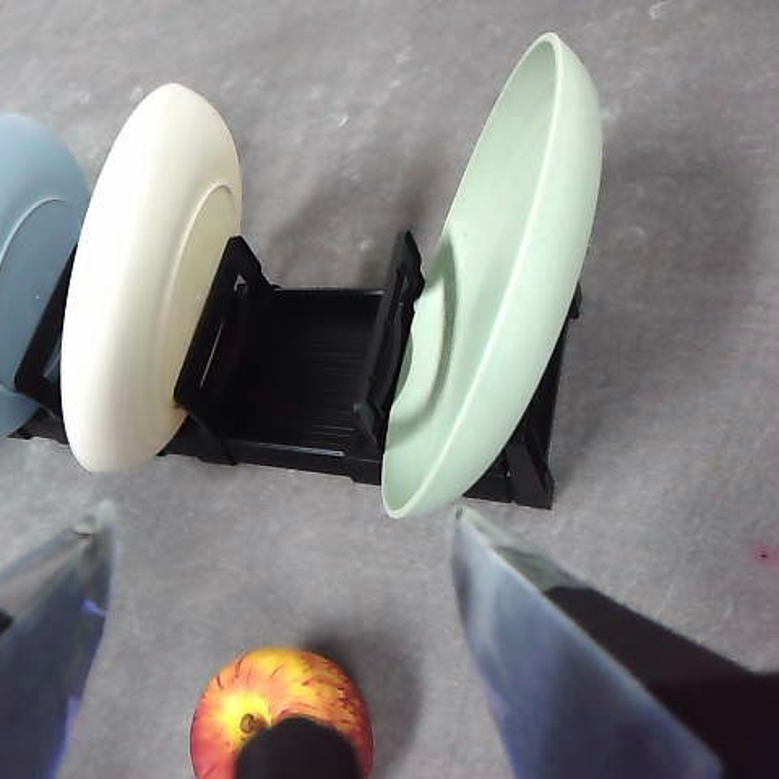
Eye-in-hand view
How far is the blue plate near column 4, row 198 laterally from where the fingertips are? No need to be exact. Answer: 142 millimetres to the left
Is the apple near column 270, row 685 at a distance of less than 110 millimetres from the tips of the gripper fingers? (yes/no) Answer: no
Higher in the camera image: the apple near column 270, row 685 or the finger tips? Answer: the finger tips
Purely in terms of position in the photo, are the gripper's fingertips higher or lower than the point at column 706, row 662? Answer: higher
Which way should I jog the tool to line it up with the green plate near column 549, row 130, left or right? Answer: right
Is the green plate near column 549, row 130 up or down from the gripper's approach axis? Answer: up
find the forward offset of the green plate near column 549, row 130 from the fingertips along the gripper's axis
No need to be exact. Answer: around 113 millimetres
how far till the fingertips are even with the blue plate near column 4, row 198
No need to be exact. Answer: around 266 millimetres
